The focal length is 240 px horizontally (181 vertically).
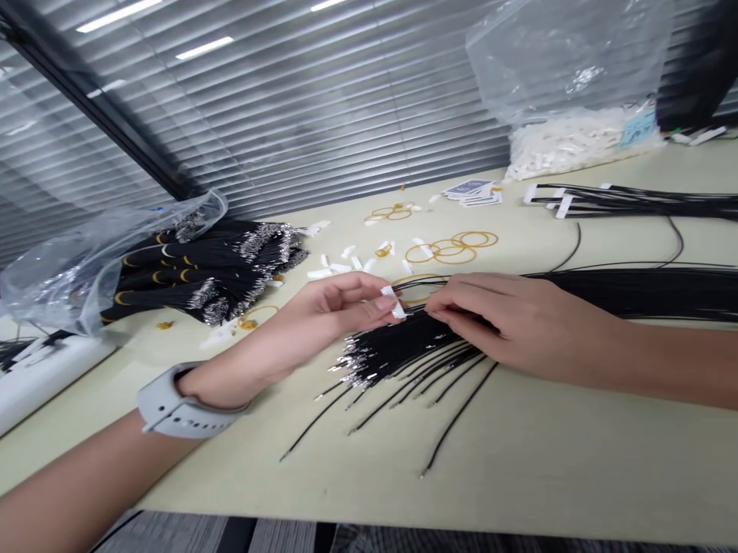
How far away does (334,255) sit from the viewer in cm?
34.4

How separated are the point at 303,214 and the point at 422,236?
314mm

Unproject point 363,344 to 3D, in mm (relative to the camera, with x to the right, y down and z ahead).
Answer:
(-4, 73, 197)

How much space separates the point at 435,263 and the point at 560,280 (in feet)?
0.37

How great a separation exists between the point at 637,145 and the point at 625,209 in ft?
0.66

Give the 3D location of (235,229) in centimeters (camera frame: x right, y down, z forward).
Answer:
(-18.9, -8.9, 34.7)

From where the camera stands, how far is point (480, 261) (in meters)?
0.25

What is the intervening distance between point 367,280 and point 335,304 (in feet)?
0.12

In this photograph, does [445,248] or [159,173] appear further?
[159,173]

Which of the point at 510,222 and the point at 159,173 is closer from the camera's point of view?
the point at 510,222

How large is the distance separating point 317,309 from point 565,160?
469 millimetres

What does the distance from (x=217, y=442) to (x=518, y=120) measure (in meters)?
0.62

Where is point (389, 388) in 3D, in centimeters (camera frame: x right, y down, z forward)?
(1.4, 10.1, 16.5)

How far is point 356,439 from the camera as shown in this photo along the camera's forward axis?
144 millimetres

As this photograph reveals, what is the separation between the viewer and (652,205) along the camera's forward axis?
0.813 feet

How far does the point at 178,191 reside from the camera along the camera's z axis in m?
0.57

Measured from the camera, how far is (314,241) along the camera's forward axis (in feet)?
1.34

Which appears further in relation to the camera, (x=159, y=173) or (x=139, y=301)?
(x=159, y=173)

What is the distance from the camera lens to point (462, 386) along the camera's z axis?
15.4cm

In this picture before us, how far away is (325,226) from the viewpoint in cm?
44.8

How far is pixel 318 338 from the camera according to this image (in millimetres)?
144
